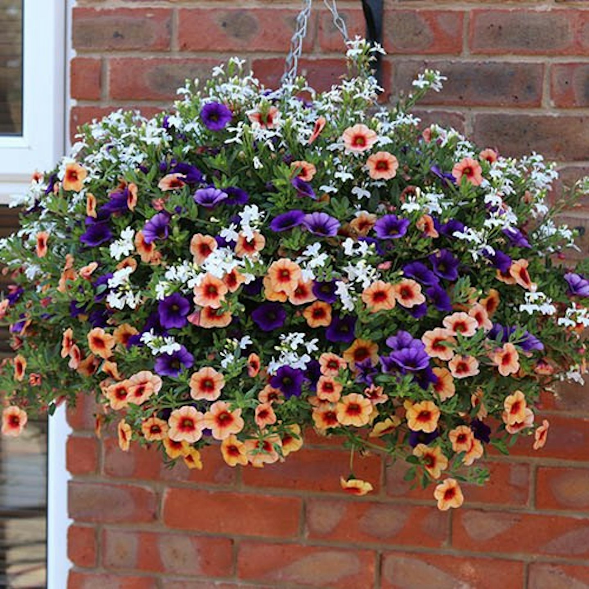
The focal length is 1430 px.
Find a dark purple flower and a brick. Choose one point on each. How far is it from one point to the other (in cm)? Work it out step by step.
Dark purple flower: at (174, 363), depth ≈ 143.5 cm
Brick: at (476, 82), depth ≈ 177.8 cm
Offset in the image plane ≈ 48.1 cm
Depth offset = 177.8 − 143.5 = 34.3 cm
Total distance = √(offset in the image plane² + depth offset²) = √(48.1² + 34.3²) = 59.1 cm
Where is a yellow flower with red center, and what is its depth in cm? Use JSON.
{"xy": [223, 420], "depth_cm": 141.3}
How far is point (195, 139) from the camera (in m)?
1.55
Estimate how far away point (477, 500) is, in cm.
180.2
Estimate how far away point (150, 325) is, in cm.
146.8
